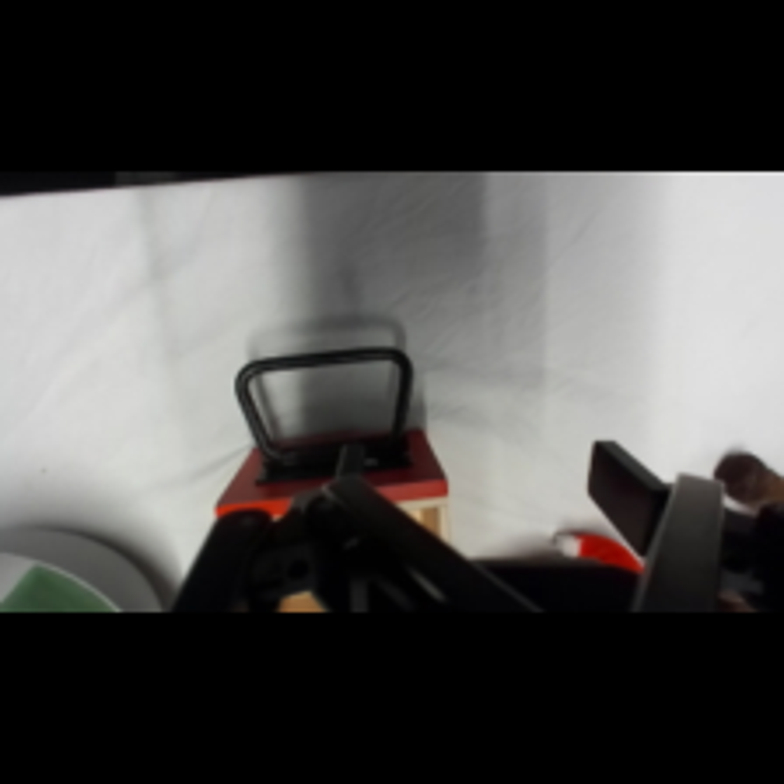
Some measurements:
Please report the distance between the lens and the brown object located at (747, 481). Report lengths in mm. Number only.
306
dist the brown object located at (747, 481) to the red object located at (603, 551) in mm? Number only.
116
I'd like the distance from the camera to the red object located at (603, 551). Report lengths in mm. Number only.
305
